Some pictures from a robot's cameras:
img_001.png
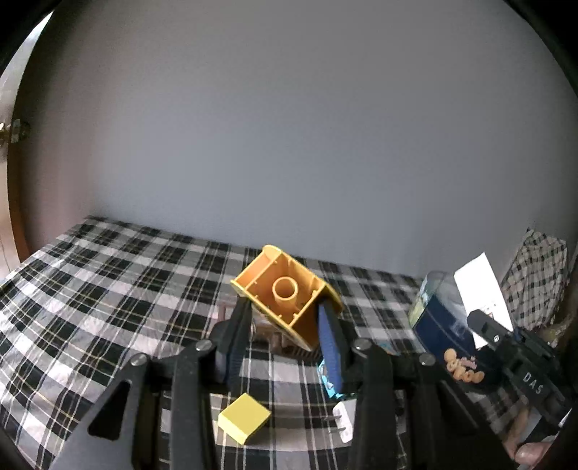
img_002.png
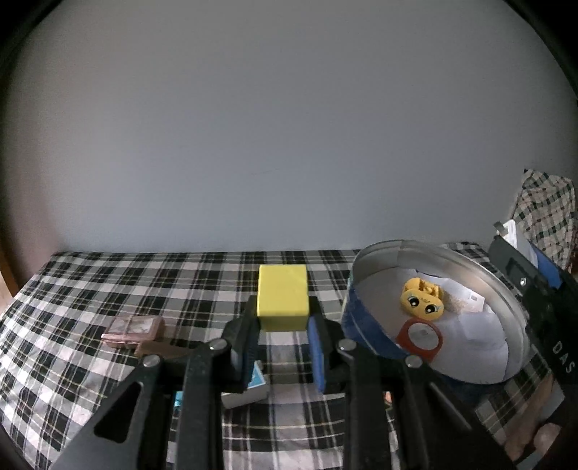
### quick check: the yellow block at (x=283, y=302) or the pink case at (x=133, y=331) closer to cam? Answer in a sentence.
Between the yellow block at (x=283, y=302) and the pink case at (x=133, y=331), the one that comes first in depth is the yellow block.

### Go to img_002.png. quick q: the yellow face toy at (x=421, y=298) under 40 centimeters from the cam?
yes

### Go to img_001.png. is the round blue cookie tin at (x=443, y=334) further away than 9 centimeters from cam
yes

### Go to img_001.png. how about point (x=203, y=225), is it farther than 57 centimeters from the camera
no

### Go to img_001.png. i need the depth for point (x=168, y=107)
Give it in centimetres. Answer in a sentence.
The camera is separated from point (x=168, y=107) by 29.1 centimeters.

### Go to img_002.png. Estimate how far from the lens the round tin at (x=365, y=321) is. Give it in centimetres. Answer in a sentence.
Relative to the camera, the round tin at (x=365, y=321) sits at a depth of 17.5 centimeters.

